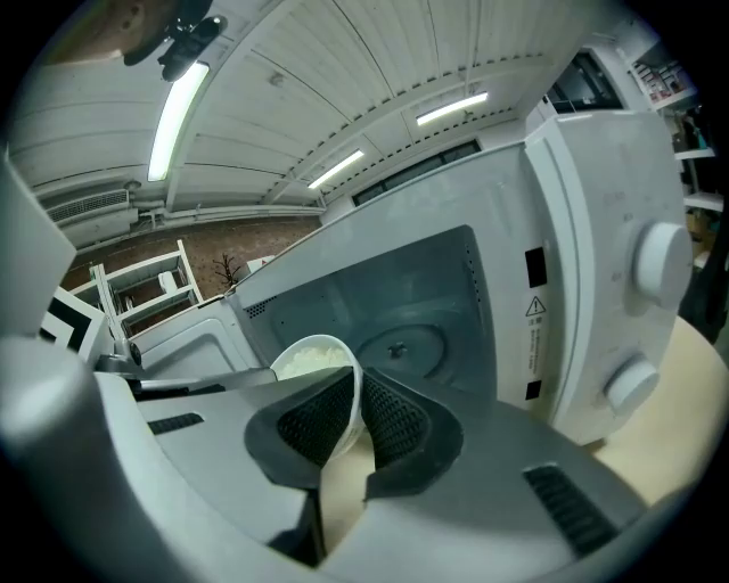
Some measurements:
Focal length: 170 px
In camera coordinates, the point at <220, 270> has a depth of 231 cm.
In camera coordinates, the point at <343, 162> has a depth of 248 cm.
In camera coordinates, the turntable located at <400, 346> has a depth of 29 cm.
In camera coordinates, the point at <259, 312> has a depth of 24 cm.
